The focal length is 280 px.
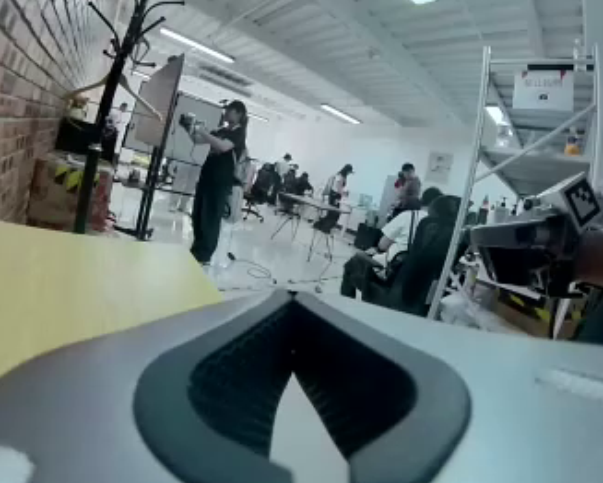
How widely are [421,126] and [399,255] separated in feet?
12.719

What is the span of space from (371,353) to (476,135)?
1529 mm

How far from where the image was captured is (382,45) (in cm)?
247.8

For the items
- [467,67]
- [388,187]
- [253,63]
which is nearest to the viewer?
[467,67]

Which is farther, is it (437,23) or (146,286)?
(437,23)

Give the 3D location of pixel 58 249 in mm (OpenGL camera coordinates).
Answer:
(-589, -60, -564)

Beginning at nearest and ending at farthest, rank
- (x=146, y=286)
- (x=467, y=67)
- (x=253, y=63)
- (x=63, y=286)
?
1. (x=63, y=286)
2. (x=146, y=286)
3. (x=467, y=67)
4. (x=253, y=63)

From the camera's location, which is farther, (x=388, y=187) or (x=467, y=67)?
(x=388, y=187)

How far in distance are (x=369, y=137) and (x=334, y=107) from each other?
905 millimetres

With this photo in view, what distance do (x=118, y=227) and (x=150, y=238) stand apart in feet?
1.204

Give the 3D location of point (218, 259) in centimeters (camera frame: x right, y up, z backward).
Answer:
(-84.7, -20.1, -286.2)

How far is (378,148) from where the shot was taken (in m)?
4.984

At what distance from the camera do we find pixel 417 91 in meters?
3.889

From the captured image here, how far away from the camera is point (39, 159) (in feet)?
3.168

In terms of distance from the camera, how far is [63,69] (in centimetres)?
91.2

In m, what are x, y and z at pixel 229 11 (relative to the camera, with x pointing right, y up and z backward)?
(-0.911, 2.803, -2.582)

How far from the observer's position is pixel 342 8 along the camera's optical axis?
1972 mm

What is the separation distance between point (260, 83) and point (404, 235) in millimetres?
4017

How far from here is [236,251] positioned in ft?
10.688

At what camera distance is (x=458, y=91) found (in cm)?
354.6

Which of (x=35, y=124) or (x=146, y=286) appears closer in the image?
(x=146, y=286)

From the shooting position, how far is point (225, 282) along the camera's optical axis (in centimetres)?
241.1

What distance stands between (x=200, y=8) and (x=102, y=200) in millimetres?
2788
